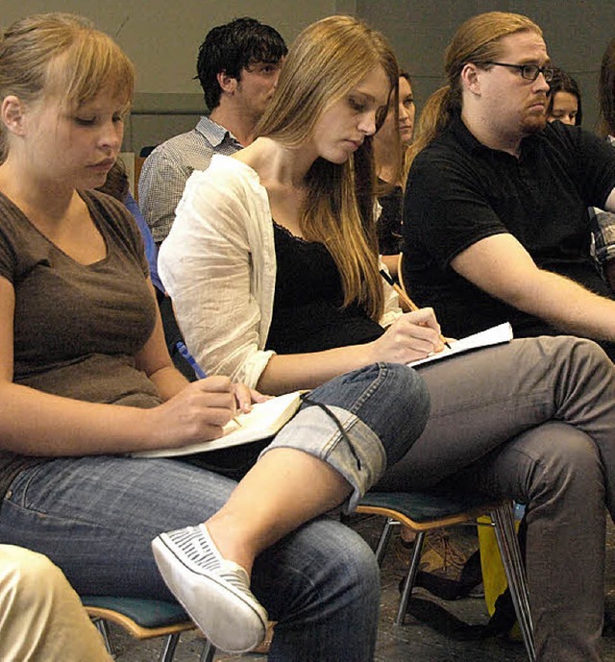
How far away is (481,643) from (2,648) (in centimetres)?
134

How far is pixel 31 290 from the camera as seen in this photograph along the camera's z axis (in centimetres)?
147

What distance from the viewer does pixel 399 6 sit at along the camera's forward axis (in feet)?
18.0

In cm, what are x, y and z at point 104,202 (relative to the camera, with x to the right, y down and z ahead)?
(-30, -19, 171)

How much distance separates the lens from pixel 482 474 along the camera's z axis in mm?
1806

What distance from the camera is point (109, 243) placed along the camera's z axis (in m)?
1.65

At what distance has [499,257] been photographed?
2.11m

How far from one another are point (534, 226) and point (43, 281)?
1.14 m

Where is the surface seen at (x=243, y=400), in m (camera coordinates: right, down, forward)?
(-0.09, 0.10, 1.61)

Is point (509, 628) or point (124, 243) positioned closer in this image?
point (124, 243)

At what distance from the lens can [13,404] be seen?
1.39 m

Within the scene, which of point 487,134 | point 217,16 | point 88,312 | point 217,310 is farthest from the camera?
point 217,16

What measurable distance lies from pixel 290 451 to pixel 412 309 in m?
0.91

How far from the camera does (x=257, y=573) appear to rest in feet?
4.42

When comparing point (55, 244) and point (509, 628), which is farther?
point (509, 628)

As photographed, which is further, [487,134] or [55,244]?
[487,134]

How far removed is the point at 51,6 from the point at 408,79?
61.6 inches

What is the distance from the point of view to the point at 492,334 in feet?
5.97

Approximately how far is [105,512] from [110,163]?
47 centimetres

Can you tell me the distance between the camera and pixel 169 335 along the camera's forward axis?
276 centimetres

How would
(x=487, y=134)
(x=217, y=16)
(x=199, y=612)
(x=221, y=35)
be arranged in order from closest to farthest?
(x=199, y=612) → (x=487, y=134) → (x=221, y=35) → (x=217, y=16)

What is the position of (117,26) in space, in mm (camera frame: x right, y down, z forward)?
(-763, -1225, 4574)

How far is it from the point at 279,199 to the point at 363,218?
0.66 ft
